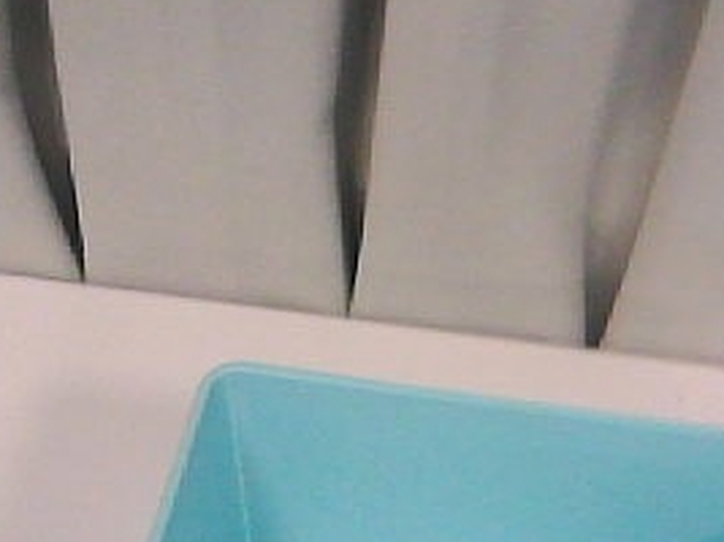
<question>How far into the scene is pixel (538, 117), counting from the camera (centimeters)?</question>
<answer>The range from the camera to pixel (538, 117) is 53.1cm.</answer>
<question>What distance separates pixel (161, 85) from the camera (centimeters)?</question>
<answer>Relative to the camera, pixel (161, 85) sits at a depth of 53.5cm.</answer>
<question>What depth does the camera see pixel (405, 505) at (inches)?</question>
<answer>The depth of pixel (405, 505) is 19.7in.</answer>
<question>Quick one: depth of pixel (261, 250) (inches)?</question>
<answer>From the viewpoint of this photo, pixel (261, 250) is 23.9in away.</answer>
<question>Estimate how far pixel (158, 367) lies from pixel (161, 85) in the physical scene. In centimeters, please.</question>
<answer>Going straight from pixel (161, 85) to pixel (158, 367) covers 13.7cm.</answer>
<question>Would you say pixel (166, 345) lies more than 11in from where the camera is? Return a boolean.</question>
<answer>true</answer>
